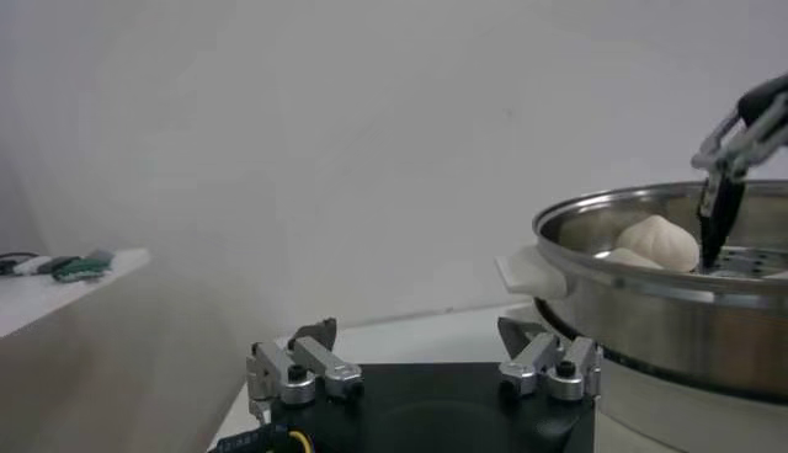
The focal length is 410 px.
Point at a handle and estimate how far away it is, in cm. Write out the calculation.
Position in the image: (532, 277)
Endpoints: (506, 287), (554, 268)
Size in the image = sqrt((554 - 506)^2 + (287 - 268)^2) = 52 px
Actual size ≈ 4.1 cm
Depth = focal length * actual size / size in the image = 410 * 4.1 / 52 = 32.3 cm
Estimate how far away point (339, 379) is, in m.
0.155
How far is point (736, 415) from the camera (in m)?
0.233
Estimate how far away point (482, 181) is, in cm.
66.6
